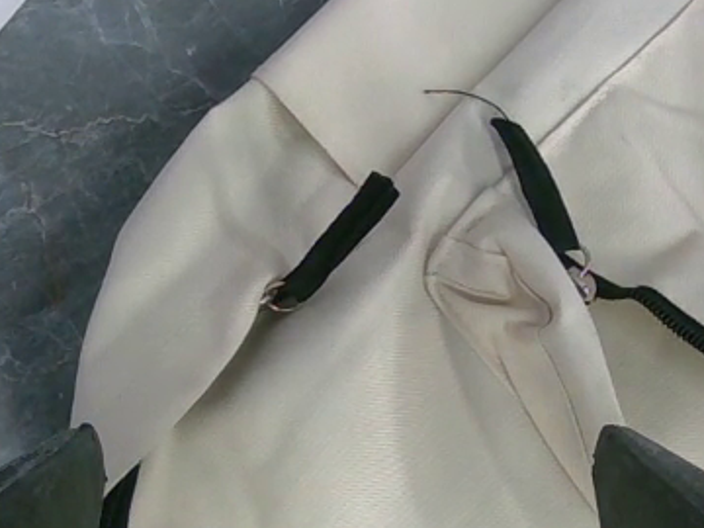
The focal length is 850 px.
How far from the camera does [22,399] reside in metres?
0.27

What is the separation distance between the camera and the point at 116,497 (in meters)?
0.22

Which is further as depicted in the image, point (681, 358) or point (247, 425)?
point (681, 358)

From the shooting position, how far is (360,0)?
278mm

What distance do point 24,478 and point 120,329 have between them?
0.12 metres

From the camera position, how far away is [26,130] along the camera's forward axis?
0.28 metres

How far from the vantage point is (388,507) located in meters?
0.24

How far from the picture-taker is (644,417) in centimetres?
27.0

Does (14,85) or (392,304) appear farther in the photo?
(14,85)

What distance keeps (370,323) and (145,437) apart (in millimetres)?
71

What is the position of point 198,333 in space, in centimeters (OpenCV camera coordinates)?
(-4.3, 2.0, 23.9)

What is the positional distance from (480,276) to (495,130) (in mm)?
45

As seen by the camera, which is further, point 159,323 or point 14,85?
point 14,85

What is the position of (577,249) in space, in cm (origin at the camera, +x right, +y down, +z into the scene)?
(6.7, -0.4, 25.3)

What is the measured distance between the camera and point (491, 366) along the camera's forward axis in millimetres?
251

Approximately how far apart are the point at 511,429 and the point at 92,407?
122mm

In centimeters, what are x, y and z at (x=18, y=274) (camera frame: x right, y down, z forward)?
(-10.9, 0.4, 27.7)

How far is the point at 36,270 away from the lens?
27.9cm

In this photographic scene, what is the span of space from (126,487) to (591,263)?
15.1 cm

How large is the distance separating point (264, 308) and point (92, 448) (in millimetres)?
111

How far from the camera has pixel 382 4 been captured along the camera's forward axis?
0.28 metres
